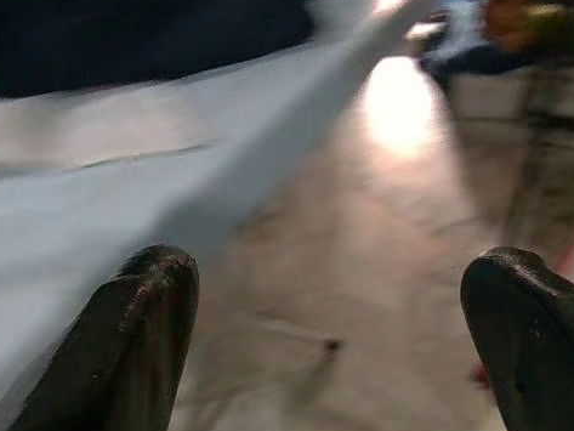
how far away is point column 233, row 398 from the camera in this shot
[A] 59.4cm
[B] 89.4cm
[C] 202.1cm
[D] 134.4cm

[B] 89.4cm

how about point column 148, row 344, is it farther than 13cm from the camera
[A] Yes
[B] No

[B] No

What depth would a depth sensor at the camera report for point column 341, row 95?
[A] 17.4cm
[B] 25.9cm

[B] 25.9cm

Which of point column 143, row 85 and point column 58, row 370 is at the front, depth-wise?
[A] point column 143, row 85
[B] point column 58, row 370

[B] point column 58, row 370

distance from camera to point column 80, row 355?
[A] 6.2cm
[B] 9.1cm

[A] 6.2cm

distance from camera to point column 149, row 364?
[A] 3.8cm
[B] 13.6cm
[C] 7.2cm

[C] 7.2cm

